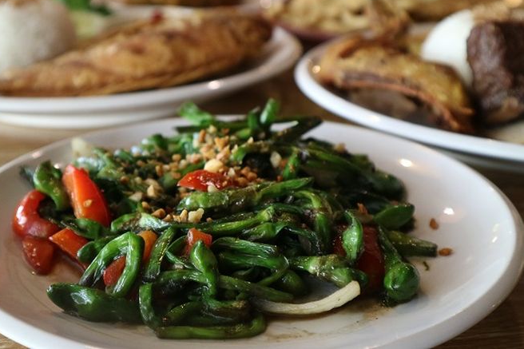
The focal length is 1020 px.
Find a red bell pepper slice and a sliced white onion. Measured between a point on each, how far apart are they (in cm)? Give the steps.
Red bell pepper slice: at (367, 258), depth: about 40.2 cm
Sliced white onion: at (313, 305), depth: about 38.3 cm
Gap across the image: about 2.8 cm
Depth gap = 40.2 - 38.3 = 1.9 cm
Straight-line distance = sqrt(gap across the image^2 + depth gap^2) = sqrt(2.8^2 + 1.9^2) = 3.4 cm
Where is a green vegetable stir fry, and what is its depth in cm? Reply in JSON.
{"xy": [220, 228], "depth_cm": 41.2}
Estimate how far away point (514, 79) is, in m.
0.537
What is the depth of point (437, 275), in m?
0.400
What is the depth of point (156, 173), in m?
0.462
